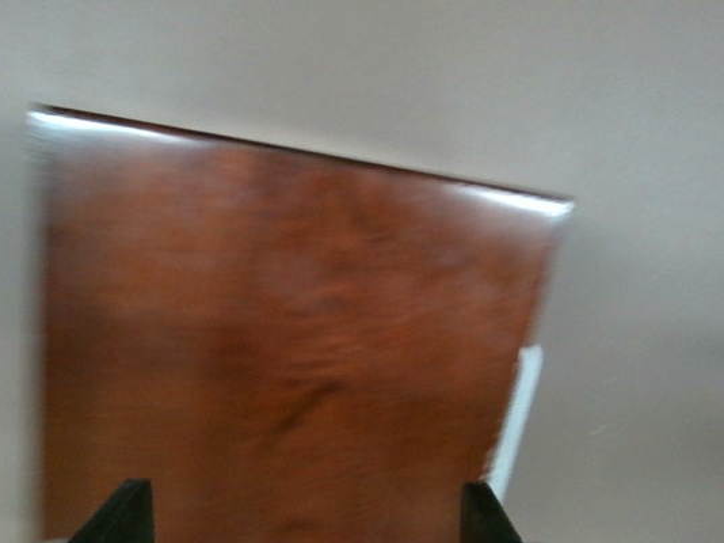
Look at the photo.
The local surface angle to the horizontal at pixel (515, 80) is 0 deg.
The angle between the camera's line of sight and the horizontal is 77 deg.
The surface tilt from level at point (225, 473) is 0 deg.
